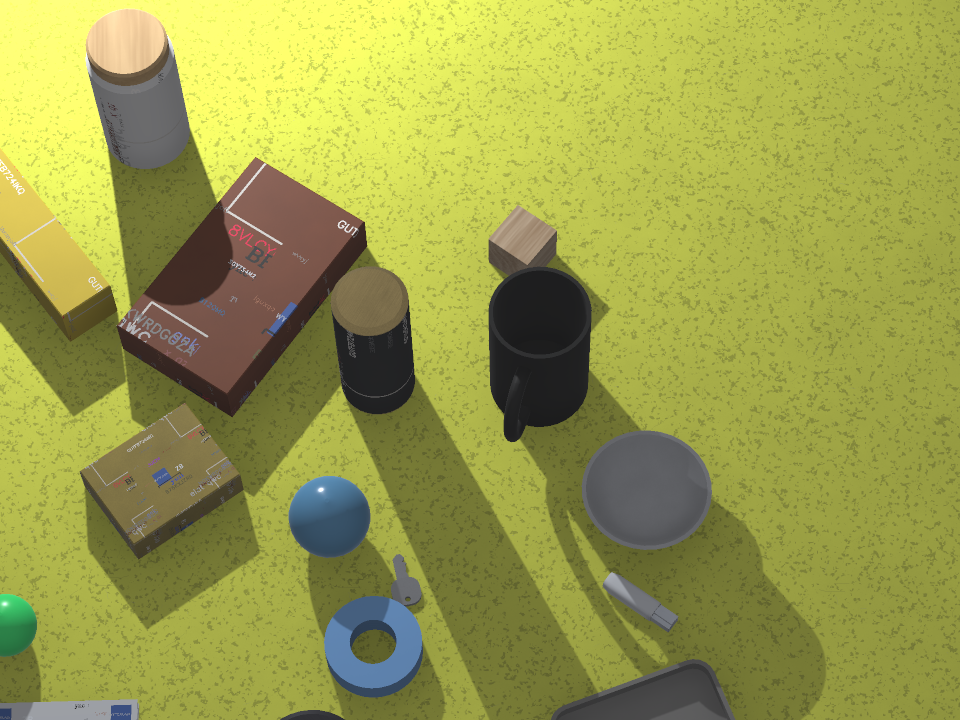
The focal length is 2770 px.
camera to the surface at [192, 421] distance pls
about 1.95 m
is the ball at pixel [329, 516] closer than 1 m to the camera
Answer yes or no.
no
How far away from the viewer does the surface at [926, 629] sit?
about 1.91 m
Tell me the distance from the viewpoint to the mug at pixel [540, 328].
about 1.99 m
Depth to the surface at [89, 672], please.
about 1.90 m
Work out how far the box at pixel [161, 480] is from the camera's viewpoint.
about 1.93 m
